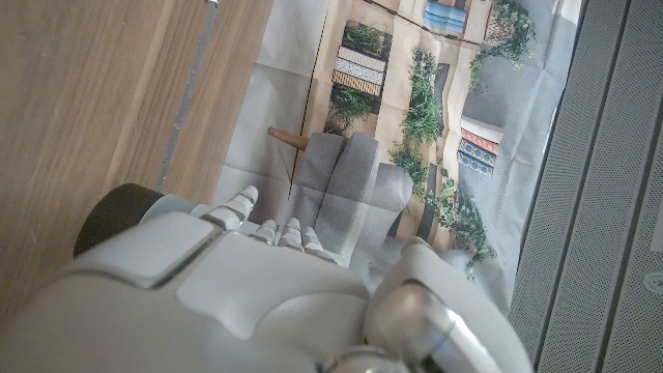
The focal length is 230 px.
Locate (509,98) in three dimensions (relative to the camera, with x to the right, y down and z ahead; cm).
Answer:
(51.3, -26.0, 67.8)

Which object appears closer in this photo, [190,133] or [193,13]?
[193,13]

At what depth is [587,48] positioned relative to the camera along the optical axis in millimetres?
1153

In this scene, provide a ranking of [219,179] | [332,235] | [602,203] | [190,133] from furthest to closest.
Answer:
[602,203] → [332,235] → [219,179] → [190,133]

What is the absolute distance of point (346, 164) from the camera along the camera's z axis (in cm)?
58.4

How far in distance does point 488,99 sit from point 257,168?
68.5 cm

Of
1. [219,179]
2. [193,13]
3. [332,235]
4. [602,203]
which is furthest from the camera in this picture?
[602,203]

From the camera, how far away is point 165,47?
8.61 inches

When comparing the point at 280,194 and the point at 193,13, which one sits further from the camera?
the point at 280,194

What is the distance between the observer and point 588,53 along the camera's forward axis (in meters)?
1.15

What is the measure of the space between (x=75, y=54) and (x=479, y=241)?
0.78 meters

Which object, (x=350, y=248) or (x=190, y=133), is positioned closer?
(x=190, y=133)

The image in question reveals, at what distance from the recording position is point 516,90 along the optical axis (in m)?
0.67

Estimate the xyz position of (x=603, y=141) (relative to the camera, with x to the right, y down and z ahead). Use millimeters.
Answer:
(1306, -239, 1120)

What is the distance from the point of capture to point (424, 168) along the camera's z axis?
60.8 centimetres

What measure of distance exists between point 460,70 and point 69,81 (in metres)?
0.79

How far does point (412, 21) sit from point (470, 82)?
0.763 feet

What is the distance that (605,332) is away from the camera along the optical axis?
3.227 ft

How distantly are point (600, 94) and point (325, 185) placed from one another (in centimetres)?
150.8

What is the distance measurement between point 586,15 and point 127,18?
1.88 m

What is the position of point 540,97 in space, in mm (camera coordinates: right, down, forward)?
(610, -265, 683)

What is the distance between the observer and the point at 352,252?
2.074 ft

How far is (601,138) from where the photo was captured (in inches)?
44.21
